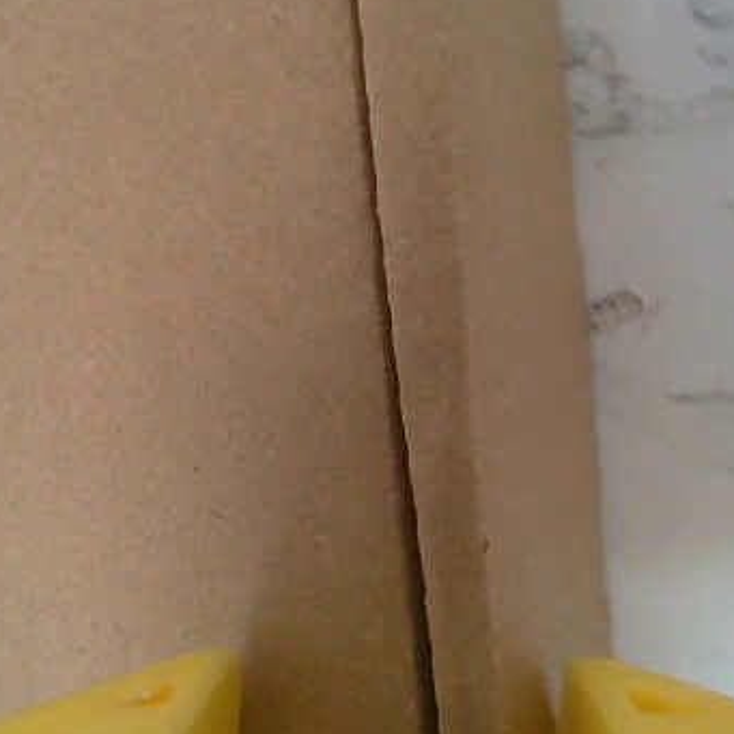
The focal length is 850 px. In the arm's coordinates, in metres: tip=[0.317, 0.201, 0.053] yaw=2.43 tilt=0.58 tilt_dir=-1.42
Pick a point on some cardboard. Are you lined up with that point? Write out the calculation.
Cardboard: at (72, 149)
Where the gripper would land: (405, 697)
Offset right in the image ~ -0.045 m
Offset up in the image ~ 0.063 m
Image right, in the arm's axes = (cos(yaw), sin(yaw)) = (cos(2.43), sin(2.43)) = (-0.757, 0.653)
Image up, in the arm's axes = (-sin(yaw), cos(yaw)) = (-0.653, -0.757)
Move = offset right * image right + offset up * image up = -0.045 * (-0.757, 0.653) + 0.063 * (-0.653, -0.757) = (-0.007, -0.077) m
Target = tip + move = (0.317, 0.201) + (-0.007, -0.077) = (0.310, 0.124) m
Distance to move = sqrt((-0.007)**2 + (-0.077)**2) = 0.077 m
Lined up (within 0.02 m)? 0.077 >= 0.02, so no
